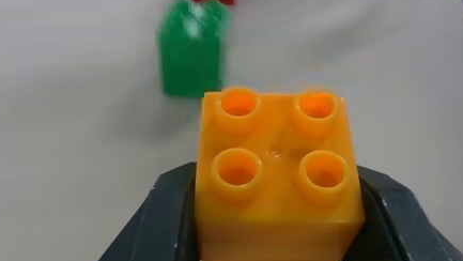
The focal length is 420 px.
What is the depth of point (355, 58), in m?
0.24
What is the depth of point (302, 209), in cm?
7.9
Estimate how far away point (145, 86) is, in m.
0.22
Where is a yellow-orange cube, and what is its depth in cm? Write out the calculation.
Position in the image: (278, 187)
Opposite edges: (196, 187), (359, 187)
Size in the image = 359 - 196 = 163 px
True size ~ 3.2 cm
Distance from the camera = focal length * true size / size in the image = 420 * 3.2 / 163 = 8.2 cm
